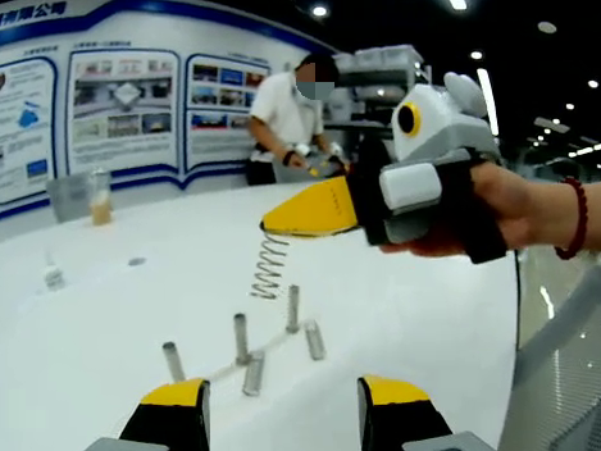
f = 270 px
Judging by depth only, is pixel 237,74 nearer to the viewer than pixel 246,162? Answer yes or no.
Yes.
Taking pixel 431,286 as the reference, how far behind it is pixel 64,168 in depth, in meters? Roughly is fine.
1.0
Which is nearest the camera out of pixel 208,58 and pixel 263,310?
pixel 263,310
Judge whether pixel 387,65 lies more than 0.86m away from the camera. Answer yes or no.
Yes.
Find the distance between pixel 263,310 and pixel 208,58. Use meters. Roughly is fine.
2.5
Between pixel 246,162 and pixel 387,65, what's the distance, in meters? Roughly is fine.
1.7
